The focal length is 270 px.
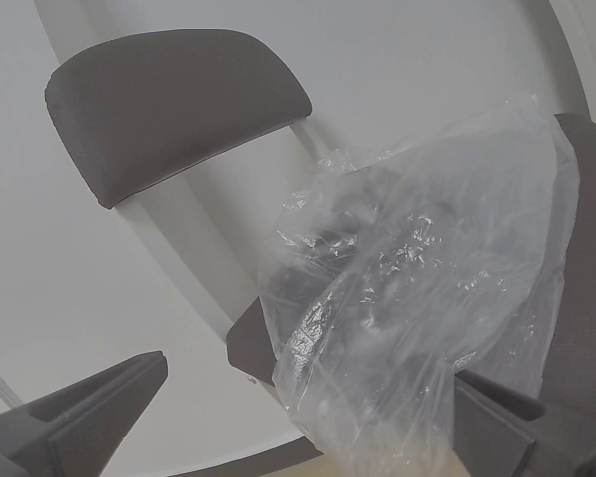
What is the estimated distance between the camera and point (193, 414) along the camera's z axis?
0.418 metres

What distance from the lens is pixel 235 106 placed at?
0.324 metres

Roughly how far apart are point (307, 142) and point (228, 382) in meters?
0.441

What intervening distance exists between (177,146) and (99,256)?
21.3 cm

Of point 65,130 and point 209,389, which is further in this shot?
point 209,389

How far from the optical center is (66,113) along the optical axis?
0.190 meters

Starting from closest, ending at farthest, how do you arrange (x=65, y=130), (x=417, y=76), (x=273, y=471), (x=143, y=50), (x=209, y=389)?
(x=65, y=130) → (x=143, y=50) → (x=209, y=389) → (x=273, y=471) → (x=417, y=76)

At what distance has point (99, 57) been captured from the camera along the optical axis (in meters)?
0.216

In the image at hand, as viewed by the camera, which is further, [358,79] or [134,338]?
[358,79]

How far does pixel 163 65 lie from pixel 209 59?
2.99 inches

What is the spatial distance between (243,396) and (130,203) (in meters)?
0.365

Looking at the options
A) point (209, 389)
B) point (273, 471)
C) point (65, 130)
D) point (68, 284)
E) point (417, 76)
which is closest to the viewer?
point (65, 130)

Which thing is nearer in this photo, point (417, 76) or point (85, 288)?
point (85, 288)

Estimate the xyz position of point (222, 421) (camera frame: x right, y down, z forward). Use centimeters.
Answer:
(-13.6, 34.3, 43.0)

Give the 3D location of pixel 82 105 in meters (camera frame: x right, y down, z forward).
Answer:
(-0.213, -0.131, 0.198)

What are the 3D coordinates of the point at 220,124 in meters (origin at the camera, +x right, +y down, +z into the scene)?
(-0.095, -0.139, 0.302)

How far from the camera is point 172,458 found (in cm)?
45.3

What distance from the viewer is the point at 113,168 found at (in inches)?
8.36

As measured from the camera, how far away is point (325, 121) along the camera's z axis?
23.21 inches

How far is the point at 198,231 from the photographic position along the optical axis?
1.611 feet

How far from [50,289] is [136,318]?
0.529ft

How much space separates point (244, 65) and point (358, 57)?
35.0 centimetres

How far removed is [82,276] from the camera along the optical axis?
1.075 ft
